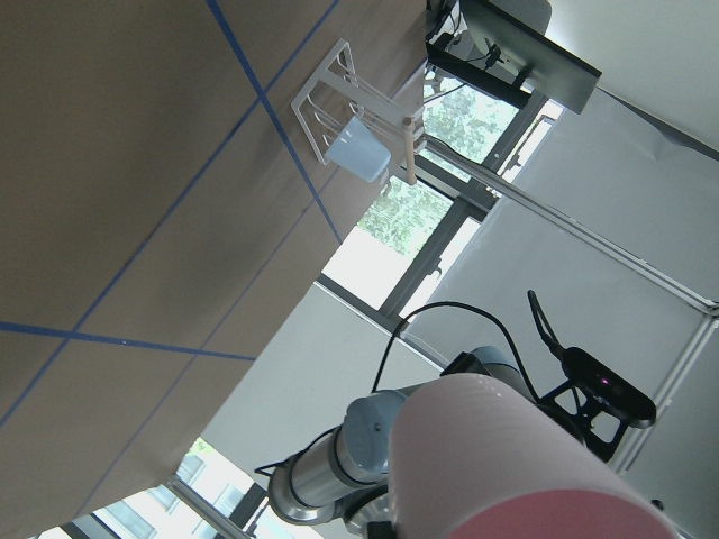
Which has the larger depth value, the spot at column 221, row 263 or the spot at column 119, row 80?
the spot at column 221, row 263
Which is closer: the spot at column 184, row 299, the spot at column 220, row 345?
the spot at column 184, row 299
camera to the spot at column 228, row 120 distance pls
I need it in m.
0.674 metres
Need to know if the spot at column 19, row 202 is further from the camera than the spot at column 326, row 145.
nope
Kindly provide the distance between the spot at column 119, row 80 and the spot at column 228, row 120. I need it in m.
0.193 metres
